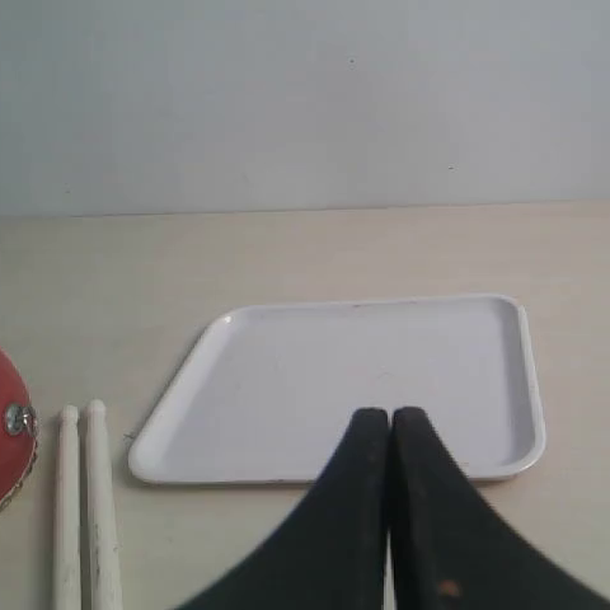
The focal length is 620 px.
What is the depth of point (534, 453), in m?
0.36
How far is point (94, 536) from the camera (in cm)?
36.2
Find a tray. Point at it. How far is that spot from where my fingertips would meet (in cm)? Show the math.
Where the fingertips would meet: pixel (393, 455), depth ≈ 12.0 cm
Tray: pixel (258, 403), depth ≈ 44.2 cm
Ahead = object depth - fingertip depth = 44.2 - 12.0 = 32.2 cm
Right of the fingertips ≈ -9.1 cm
Down from the fingertips ≈ 5.3 cm
Total distance = √(ahead² + right² + down²) = √(32.2² + (-9.1)² + 5.3²) = 33.9 cm
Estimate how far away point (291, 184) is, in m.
0.74
